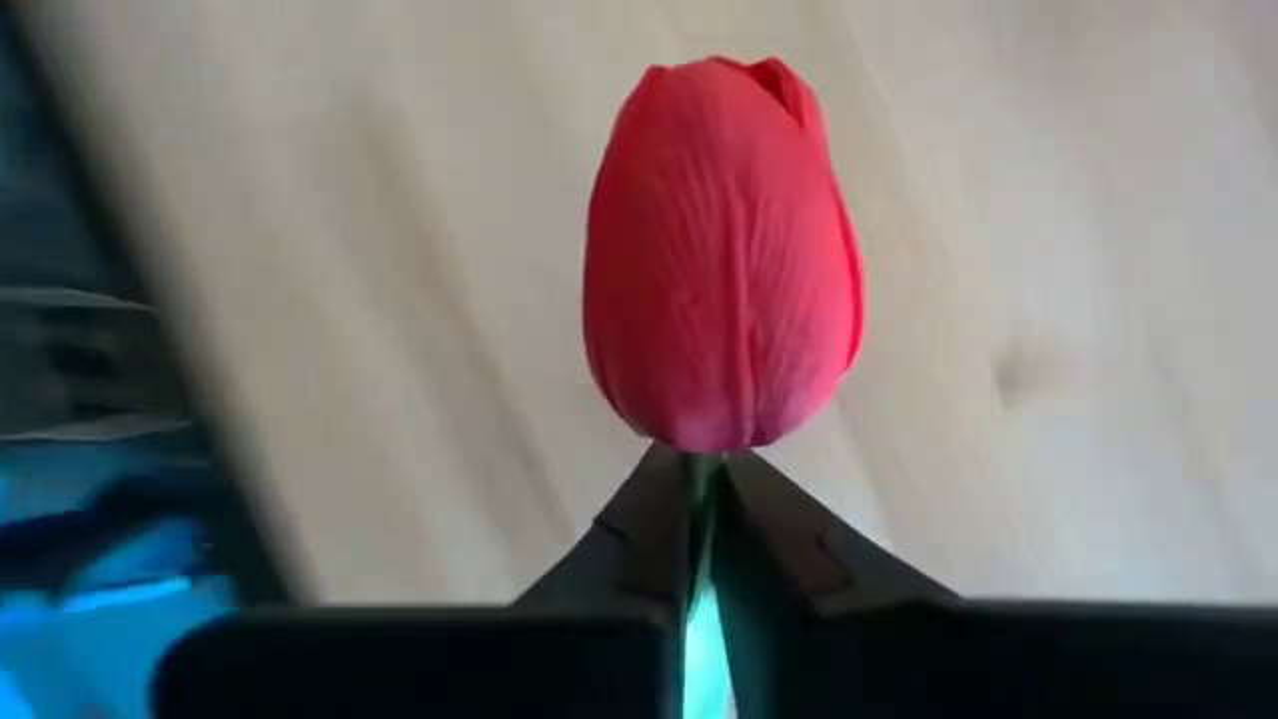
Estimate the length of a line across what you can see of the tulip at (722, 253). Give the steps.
Real size ≈ 4.8 cm
Edge pixels: (722, 58), (722, 450)
Size in pixels = 450 − 58 = 392 px
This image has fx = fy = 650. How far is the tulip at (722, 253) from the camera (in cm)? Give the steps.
Distance from the camera = focal length × real size / size in pixels = 650 × 4.8 / 392 = 8.0 cm
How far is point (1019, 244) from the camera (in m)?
0.183
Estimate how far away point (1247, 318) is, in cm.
18.0
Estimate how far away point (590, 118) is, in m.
0.191
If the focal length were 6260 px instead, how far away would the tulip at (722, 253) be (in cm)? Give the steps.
Distance from the camera = focal length × real size / size in pixels = 6260 × 4.8 / 392 = 76.7 cm
